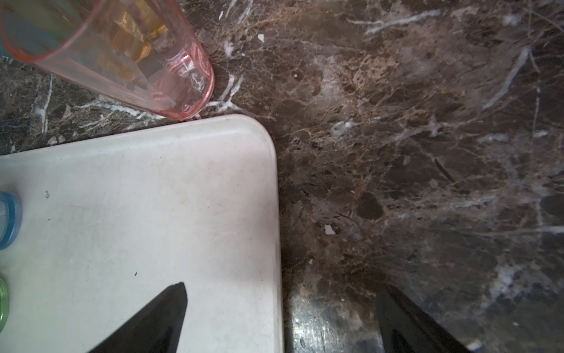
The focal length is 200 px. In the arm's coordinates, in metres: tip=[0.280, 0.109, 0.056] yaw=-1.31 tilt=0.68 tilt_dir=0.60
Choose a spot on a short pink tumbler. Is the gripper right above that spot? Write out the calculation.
Short pink tumbler: pixel (122, 47)
Where the gripper would land: (297, 271)
Error right in the image ≈ -0.076 m
Error up in the image ≈ 0.112 m
Image right, in the arm's axes = (cos(yaw), sin(yaw)) = (cos(-1.31), sin(-1.31)) = (0.258, -0.966)
Image up, in the arm's axes = (-sin(yaw), cos(yaw)) = (0.966, 0.258)
Move = error right * image right + error up * image up = -0.076 * (0.258, -0.966) + 0.112 * (0.966, 0.258) = (0.089, 0.102) m
New position = tip + move = (0.280, 0.109) + (0.089, 0.102) = (0.369, 0.211) m
Length of the move = sqrt(0.089^2 + 0.102^2) = 0.135 m
Lined up (within 0.02 m)? 0.135 >= 0.02, so no
